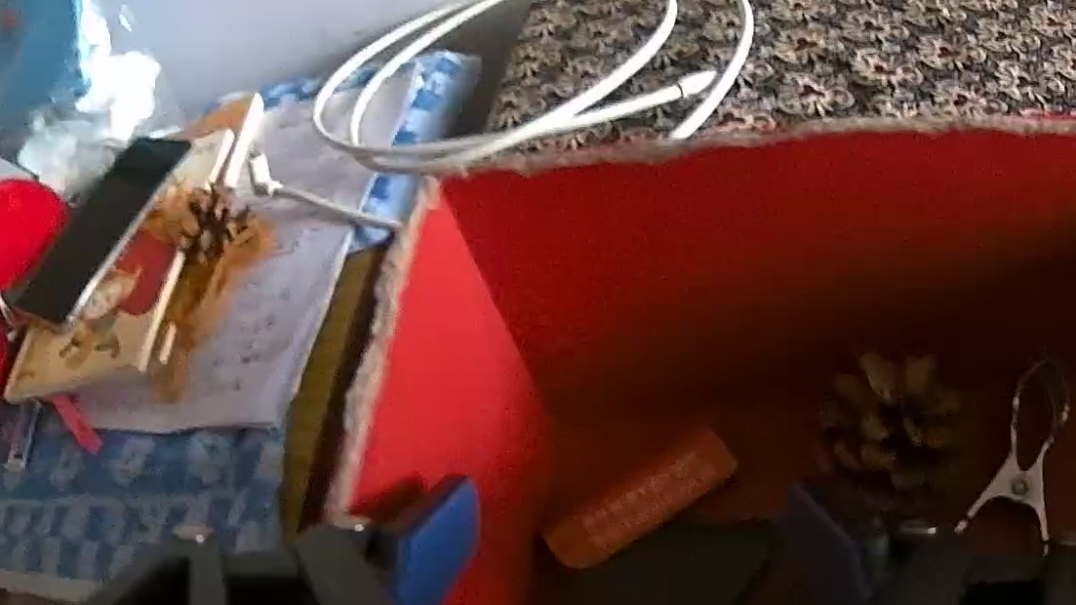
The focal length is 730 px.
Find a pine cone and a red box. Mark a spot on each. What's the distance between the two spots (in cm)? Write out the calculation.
Pine cone: pixel (889, 421), depth ~ 20.7 cm
Red box: pixel (579, 310), depth ~ 21.0 cm
Difference in the image plane ~ 9.8 cm
Depth difference = 21.0 - 20.7 = 0.3 cm
Total distance = sqrt(difference in the image plane**2 + depth difference**2) = sqrt(9.8**2 + 0.3**2) = 9.8 cm
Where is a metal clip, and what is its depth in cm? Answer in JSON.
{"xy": [1018, 482], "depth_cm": 21.0}
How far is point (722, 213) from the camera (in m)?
0.179
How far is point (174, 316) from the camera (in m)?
0.359
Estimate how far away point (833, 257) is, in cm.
18.9
